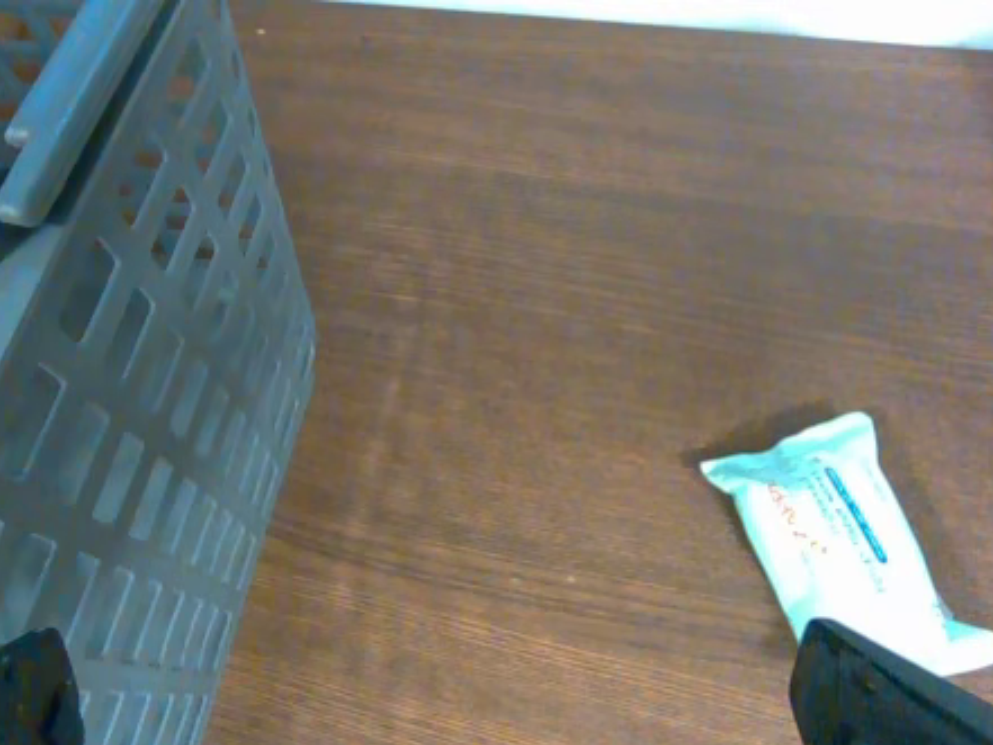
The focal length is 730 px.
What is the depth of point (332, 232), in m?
0.48
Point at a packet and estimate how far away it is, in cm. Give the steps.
Pixel: (825, 521)
Endpoints: (780, 604), (909, 527)
Size in the image = sqrt((909 - 780)^2 + (604 - 527)^2) = 150 px
Physical size ≈ 6.7 cm
Depth = focal length * physical size / size in the image = 730 * 6.7 / 150 = 32.6 cm
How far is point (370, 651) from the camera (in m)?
0.37
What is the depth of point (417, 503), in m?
0.40
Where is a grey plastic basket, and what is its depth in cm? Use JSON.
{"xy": [59, 503], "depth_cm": 19.0}
